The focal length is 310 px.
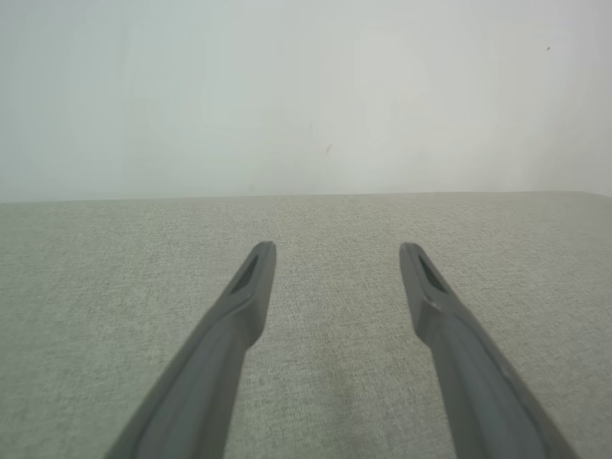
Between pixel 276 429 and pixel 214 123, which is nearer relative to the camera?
pixel 276 429

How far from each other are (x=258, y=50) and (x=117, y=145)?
229 millimetres

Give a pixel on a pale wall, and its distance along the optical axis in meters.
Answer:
(300, 95), 0.456 meters

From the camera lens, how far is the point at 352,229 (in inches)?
10.72

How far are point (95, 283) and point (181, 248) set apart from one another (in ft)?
0.185

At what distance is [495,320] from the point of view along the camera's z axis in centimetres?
18.5

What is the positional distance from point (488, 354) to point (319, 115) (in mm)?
461

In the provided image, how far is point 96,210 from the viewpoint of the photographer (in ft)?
0.914

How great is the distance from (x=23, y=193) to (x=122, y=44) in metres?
0.244

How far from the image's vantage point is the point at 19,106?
382mm

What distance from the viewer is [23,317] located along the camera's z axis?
0.161 metres

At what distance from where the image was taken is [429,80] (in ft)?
1.595

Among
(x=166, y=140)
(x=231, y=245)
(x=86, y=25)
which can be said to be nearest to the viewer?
(x=231, y=245)

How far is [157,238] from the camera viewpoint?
0.235 meters

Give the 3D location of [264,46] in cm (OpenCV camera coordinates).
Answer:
(-5.3, -24.0, 41.4)

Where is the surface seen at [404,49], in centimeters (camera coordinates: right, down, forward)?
(14.7, -26.9, 45.5)

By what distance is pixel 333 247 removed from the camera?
0.788ft

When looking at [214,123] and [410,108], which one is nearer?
[214,123]
